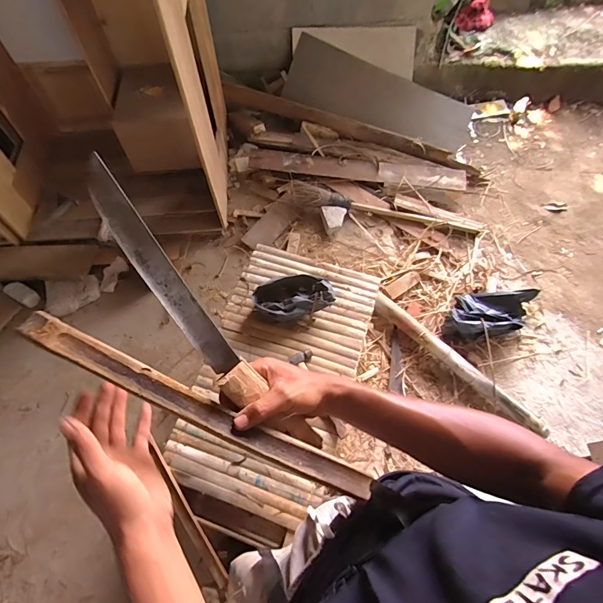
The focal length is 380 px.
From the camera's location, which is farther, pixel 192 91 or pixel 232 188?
pixel 232 188

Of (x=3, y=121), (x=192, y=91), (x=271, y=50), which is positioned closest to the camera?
(x=192, y=91)

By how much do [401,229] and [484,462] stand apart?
151.6 centimetres

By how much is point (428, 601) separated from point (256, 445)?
20.1 cm

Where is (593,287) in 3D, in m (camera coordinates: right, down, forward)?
(1.295, -0.062, 1.705)

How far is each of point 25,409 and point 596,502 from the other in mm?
1749

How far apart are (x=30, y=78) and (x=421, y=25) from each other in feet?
6.180

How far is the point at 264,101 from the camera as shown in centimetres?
201.5

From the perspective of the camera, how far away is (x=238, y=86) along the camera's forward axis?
202.2 centimetres

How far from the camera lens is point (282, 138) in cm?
192.4

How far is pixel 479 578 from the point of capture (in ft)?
0.849

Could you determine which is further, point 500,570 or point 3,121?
point 3,121

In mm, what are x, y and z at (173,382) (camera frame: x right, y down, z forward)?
(-138, 87, 414)

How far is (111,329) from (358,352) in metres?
1.082

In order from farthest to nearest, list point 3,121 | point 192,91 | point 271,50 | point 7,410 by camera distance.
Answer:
point 271,50 → point 3,121 → point 7,410 → point 192,91

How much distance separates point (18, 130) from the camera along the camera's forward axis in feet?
5.765

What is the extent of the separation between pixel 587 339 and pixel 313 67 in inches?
69.12

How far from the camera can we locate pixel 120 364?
40.7 centimetres

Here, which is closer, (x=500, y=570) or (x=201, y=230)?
(x=500, y=570)

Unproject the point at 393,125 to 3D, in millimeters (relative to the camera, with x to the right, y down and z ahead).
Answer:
(464, -885, 1933)

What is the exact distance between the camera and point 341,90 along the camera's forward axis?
1921mm

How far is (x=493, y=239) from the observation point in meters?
1.800

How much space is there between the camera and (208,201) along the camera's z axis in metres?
1.719
